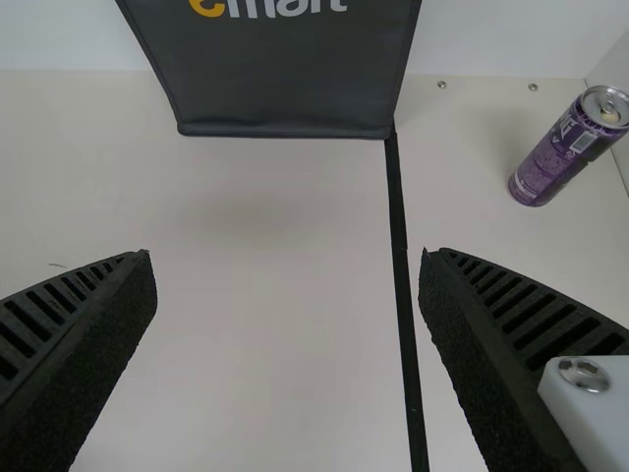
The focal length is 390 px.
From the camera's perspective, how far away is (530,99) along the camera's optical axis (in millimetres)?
574

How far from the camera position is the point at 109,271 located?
0.098 meters

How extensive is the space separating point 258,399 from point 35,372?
360 millimetres

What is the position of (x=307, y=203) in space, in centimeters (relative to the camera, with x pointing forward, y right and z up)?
(49.3, -1.0, 4.1)

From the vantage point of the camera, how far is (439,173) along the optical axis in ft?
1.692

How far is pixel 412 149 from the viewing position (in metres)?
0.530

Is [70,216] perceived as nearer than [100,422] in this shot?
No

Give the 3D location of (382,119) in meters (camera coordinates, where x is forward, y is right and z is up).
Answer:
(0.509, 0.089, 0.153)

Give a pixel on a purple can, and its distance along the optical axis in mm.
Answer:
[564,152], 407 mm

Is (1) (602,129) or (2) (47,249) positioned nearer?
(1) (602,129)

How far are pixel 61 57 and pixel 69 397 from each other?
2.140ft

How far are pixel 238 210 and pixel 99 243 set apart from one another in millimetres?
170

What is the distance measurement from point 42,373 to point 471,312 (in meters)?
0.084

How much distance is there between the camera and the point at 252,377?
1.330ft

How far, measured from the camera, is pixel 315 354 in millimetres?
416

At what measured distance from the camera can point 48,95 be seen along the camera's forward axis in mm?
556

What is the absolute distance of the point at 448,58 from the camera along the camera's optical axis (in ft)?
1.840

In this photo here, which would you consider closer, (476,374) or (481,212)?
(476,374)
